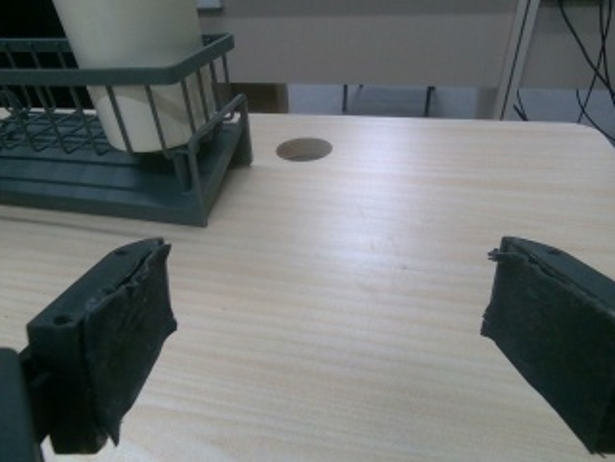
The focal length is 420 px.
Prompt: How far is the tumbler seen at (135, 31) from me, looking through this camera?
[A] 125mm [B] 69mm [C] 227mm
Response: [C] 227mm

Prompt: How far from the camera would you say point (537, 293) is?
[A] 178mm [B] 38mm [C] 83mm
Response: [C] 83mm

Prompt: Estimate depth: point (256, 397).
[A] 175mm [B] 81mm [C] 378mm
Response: [A] 175mm

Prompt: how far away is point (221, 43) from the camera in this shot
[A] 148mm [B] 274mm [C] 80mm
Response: [B] 274mm

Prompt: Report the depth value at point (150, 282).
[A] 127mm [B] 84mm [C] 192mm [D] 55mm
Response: [B] 84mm

